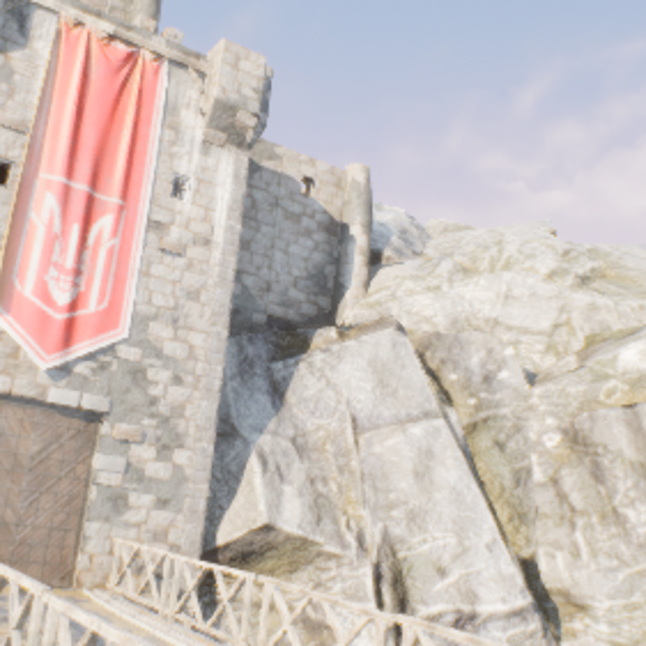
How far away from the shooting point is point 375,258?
89.0ft

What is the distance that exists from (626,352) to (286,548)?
1167cm

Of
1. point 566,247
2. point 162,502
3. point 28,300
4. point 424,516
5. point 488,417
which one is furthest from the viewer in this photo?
point 566,247

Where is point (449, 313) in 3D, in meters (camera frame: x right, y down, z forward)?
(3.98, -0.36, 25.33)

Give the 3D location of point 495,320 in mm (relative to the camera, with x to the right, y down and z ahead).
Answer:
(5399, -137, 25233)

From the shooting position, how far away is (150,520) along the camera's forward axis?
17283mm

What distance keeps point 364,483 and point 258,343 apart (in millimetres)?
5485

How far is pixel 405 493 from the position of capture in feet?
67.7

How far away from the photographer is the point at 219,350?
750 inches

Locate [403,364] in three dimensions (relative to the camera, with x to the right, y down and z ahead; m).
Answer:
(2.26, 1.20, 22.99)

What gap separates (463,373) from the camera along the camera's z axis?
24153mm

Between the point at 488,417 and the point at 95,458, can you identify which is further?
the point at 488,417

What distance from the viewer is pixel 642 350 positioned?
23170 millimetres

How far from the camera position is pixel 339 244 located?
85.5 ft

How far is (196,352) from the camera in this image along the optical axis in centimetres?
1870

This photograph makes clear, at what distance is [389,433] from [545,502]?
4.49 m

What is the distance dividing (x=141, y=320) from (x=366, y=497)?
7.70 metres

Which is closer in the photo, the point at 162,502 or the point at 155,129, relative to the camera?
the point at 162,502

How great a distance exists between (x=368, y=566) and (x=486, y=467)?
5044mm

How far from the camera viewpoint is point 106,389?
17086 mm

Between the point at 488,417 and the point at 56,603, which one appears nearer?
the point at 56,603

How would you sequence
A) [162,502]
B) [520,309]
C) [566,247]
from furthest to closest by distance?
[566,247] → [520,309] → [162,502]

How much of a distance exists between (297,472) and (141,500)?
4.68m
